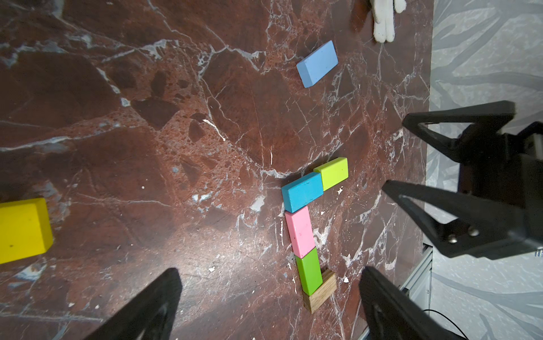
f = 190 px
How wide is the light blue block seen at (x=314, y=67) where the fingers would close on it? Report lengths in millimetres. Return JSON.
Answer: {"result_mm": 31}
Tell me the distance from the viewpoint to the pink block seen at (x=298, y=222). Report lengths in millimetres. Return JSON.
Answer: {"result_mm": 241}
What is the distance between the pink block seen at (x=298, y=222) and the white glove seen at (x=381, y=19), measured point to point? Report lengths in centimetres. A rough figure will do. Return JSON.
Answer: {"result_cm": 35}
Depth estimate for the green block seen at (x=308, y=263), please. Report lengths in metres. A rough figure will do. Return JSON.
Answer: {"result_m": 0.26}
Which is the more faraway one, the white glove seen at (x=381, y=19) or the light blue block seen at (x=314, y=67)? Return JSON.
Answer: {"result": "white glove"}
